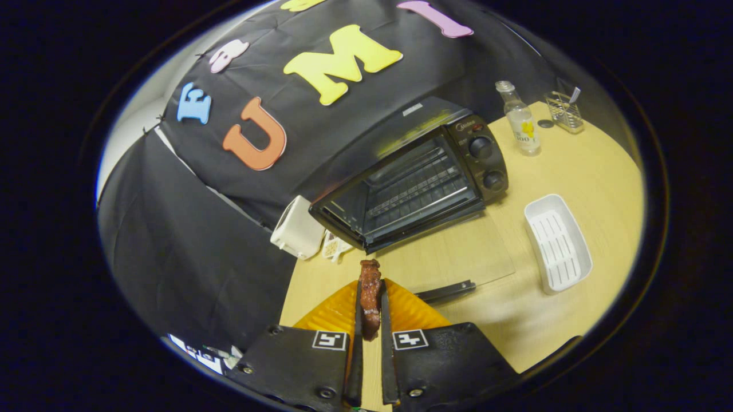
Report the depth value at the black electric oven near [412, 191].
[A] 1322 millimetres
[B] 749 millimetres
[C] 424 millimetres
C
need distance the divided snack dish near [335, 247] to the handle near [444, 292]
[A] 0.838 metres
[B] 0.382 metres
B
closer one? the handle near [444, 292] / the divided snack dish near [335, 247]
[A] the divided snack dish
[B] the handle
B
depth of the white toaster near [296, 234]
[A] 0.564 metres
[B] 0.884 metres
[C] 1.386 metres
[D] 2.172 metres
A
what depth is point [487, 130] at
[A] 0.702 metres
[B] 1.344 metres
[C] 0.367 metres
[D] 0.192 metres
D
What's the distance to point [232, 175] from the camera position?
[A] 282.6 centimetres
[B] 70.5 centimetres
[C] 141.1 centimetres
B
